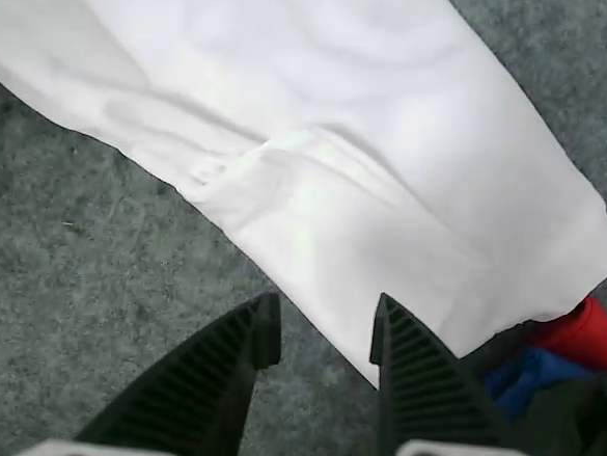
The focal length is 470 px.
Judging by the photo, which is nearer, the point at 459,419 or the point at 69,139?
the point at 459,419

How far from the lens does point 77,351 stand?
210 mm

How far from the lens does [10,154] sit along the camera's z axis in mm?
190

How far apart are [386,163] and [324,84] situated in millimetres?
43

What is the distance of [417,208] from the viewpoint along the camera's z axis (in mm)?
205

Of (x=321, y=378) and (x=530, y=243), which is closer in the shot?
(x=530, y=243)

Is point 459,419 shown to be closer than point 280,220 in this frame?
Yes

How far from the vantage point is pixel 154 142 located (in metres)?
0.20

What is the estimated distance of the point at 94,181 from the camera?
19.6cm

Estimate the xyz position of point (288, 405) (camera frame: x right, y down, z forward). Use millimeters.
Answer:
(-7, 87, 229)

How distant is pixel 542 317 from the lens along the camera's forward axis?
204 millimetres

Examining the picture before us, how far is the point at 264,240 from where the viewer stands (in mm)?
207

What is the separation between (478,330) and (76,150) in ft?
0.62

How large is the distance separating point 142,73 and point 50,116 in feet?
0.13

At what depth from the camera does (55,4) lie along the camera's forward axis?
0.18 m

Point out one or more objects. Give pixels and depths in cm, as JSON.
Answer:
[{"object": "red shirt", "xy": [592, 331], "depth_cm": 21.2}, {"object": "blue shirt", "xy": [530, 373], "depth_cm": 19.9}]

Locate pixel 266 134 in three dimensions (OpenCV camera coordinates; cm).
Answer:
(-1.6, -3.9, 19.7)
